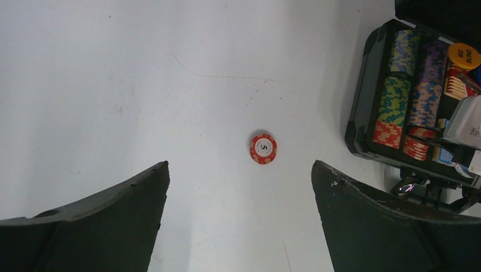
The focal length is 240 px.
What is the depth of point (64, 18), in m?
0.314
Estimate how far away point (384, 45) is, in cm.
35.6
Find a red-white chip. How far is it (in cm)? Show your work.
Position in the image: (262, 149)
Endpoints: (263, 133), (263, 164)
Size in pixels = 164 - 133 = 31 px
True size: about 4.4 cm
Distance = focal length * true size / size in pixels = 240 * 4.4 / 31 = 34.1 cm
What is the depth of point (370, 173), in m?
0.394
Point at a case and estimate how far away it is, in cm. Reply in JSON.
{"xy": [446, 19], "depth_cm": 36.5}
